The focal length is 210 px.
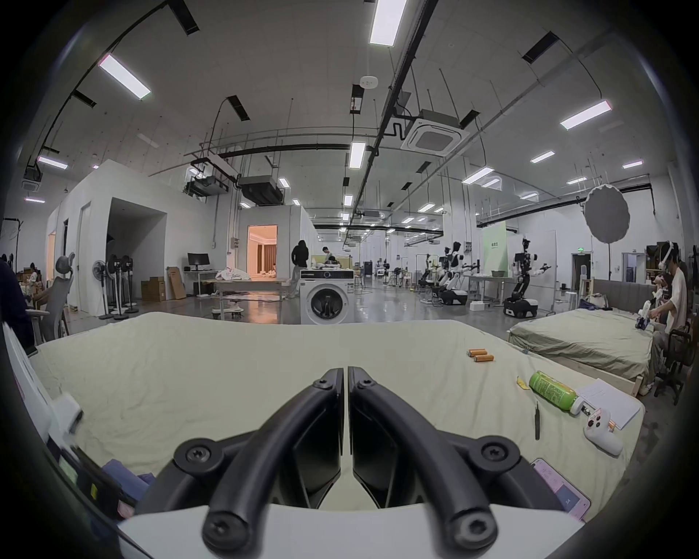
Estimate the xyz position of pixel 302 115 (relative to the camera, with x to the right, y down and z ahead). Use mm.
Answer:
(-1360, -4737, 4652)

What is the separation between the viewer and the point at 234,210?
6298mm

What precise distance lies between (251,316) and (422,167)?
843.9cm

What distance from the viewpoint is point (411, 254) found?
834.2cm

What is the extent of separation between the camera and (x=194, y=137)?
4.464 metres

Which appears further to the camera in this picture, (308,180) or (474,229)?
(308,180)

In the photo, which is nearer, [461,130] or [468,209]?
[461,130]

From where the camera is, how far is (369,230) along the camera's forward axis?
8.383 m

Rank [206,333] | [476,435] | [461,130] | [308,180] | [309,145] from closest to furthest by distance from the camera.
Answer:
1. [476,435]
2. [206,333]
3. [461,130]
4. [309,145]
5. [308,180]

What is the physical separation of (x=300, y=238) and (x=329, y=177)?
145.00 inches

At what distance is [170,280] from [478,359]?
20.804ft

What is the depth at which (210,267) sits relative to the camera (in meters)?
5.871

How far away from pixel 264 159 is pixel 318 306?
7.500m

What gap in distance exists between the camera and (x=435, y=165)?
284.44 inches

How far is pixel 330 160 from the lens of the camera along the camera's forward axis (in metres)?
7.448

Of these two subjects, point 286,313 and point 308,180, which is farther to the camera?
point 308,180

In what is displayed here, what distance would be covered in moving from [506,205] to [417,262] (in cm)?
623.7

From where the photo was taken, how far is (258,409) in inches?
14.37

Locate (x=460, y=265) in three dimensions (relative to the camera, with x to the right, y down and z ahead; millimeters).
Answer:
(2726, -367, 4621)

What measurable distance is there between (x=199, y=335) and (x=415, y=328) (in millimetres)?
1043

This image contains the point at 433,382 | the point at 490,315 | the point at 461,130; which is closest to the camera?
the point at 433,382

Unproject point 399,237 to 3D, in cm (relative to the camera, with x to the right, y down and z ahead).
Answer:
(208.2, -176.8, 839.4)

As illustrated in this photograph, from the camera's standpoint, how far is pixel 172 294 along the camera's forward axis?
4.230 meters
